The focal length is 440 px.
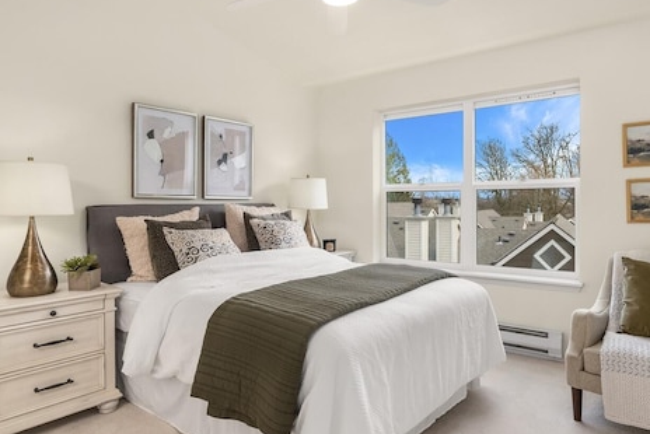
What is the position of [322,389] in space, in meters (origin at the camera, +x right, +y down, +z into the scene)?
(-0.01, 0.64, 1.62)

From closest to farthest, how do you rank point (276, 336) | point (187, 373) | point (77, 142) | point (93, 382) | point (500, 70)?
point (276, 336) < point (187, 373) < point (93, 382) < point (77, 142) < point (500, 70)

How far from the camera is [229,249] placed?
122 inches

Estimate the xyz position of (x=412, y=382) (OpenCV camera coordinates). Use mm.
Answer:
(404, 764, 1984)

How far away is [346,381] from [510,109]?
308 cm

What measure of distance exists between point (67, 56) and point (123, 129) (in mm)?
557

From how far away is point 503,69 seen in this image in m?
3.66

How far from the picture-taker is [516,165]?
3772 mm

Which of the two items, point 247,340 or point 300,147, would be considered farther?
point 300,147

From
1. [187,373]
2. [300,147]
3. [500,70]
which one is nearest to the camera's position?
[187,373]

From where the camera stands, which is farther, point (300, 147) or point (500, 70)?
point (300, 147)

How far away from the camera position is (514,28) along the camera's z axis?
3337 mm

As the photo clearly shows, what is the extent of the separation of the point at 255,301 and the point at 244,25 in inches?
110

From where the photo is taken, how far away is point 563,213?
11.5 feet

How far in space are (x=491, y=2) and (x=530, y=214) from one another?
1.70 m

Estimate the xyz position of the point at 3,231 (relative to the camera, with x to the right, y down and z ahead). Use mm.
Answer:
(-1919, 93, 2749)

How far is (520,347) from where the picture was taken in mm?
3501

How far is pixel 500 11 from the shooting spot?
3183mm

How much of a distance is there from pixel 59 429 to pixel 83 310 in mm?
652

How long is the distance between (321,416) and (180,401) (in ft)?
3.65

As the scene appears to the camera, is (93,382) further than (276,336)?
Yes

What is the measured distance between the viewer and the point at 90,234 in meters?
3.05

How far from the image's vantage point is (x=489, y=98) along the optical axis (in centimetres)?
385
